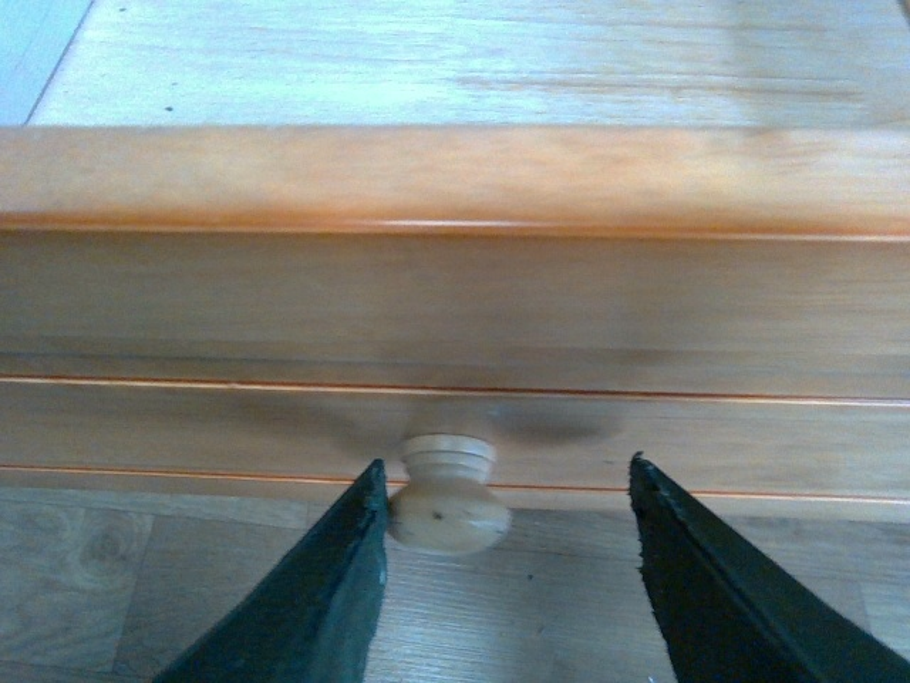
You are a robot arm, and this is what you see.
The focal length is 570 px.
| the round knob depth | 9 cm |
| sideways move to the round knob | left by 1 cm |
